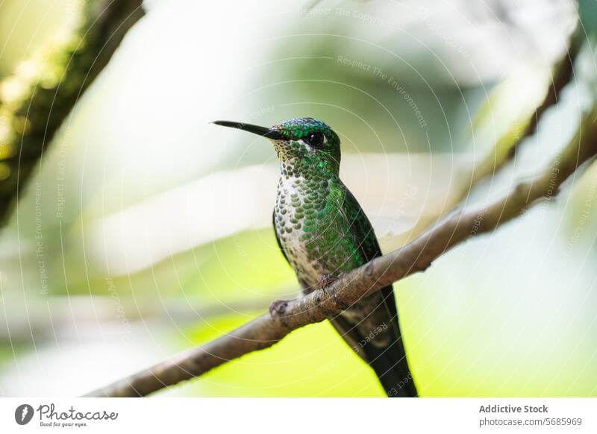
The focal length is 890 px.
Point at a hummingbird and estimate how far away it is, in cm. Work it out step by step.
Pixel: (332, 242)
Edge pixels: (280, 124), (399, 394)
Size in the image = √((399 - 280)² + (394 - 124)²) = 295 px
Actual size ≈ 8.8 cm
Depth = focal length × actual size / size in the image = 890 × 8.8 / 295 = 26.5 cm
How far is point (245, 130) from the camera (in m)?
0.274
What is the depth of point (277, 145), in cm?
26.8
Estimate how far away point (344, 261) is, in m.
0.265
